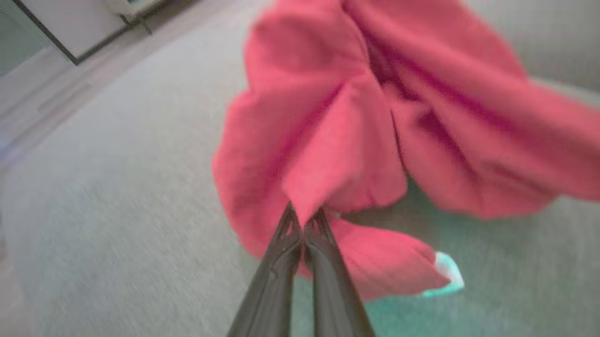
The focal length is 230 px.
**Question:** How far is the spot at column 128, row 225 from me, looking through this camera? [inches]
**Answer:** 8.4 in

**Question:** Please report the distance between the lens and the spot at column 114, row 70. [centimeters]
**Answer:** 142.6 cm

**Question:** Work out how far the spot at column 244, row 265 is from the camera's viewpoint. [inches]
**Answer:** 6.5 in

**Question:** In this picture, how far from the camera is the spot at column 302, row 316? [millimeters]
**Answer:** 131 mm

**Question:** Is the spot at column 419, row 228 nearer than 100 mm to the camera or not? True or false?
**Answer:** false

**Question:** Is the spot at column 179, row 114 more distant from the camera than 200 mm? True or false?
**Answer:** true

